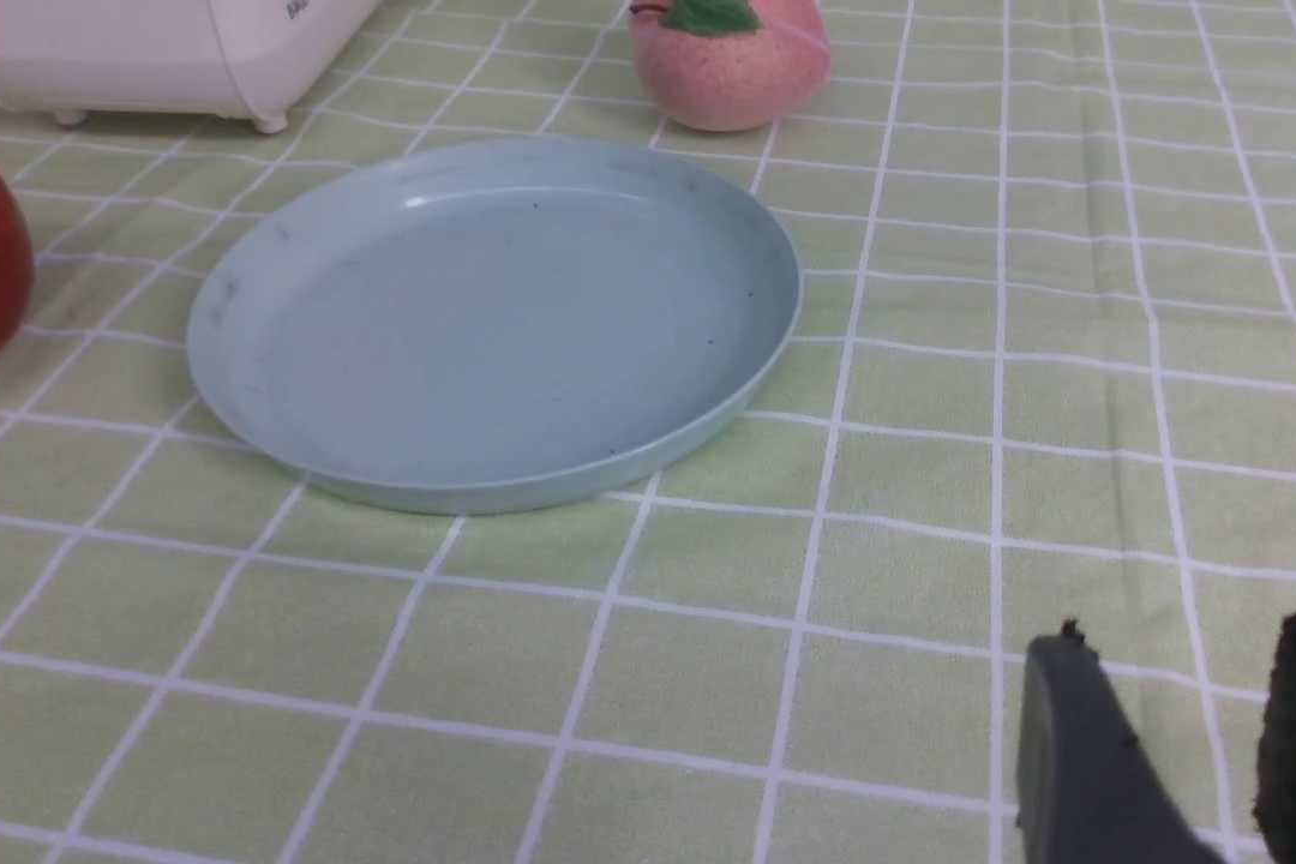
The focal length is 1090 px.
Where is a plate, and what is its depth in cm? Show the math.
Location: (491, 325)
Opposite edges: (188, 359), (801, 295)
Size in pixels = sqrt((801 - 188)^2 + (359 - 295)^2) = 616 px
Real size ≈ 18.2 cm
Depth = focal length * real size / size in pixels = 1090 * 18.2 / 616 = 32.2 cm
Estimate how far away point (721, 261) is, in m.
0.38
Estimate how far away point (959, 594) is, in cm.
27.4
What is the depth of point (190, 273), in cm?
38.1
